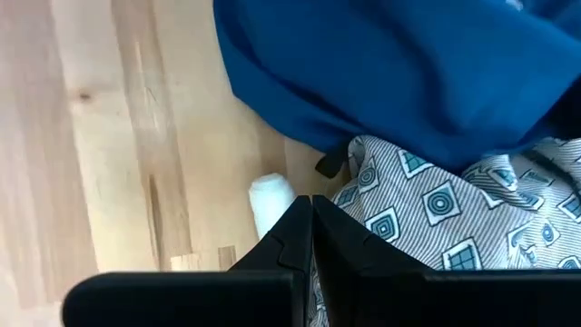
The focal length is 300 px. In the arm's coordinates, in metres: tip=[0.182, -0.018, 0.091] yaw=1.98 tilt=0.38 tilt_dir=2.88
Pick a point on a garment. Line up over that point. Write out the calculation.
Garment: pixel (428, 74)
Where the gripper would land: (272, 182)
Gap right in the picture ≈ 0.076 m
Gap up in the picture ≈ 0.063 m
Picture right, in the arm's axes = (cos(yaw), sin(yaw)) = (cos(1.98), sin(1.98)) = (-0.398, 0.917)
Picture up, in the arm's axes = (-sin(yaw), cos(yaw)) = (-0.917, -0.398)
Move = gap right × picture right + gap up × picture up = 0.076 × (-0.398, 0.917) + 0.063 × (-0.917, -0.398) = (-0.088, 0.045) m
New position = tip + move = (0.182, -0.018) + (-0.088, 0.045) = (0.094, 0.027) m
Distance to move = √((-0.088)² + 0.045²) = 0.099 m
Already lined up (within 0.02 m)? 0.099 ≥ 0.02, so no
